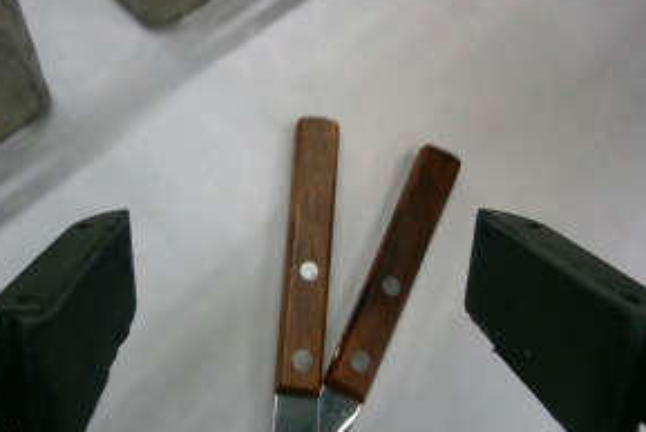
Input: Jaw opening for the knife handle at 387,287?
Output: about 0.6 inches
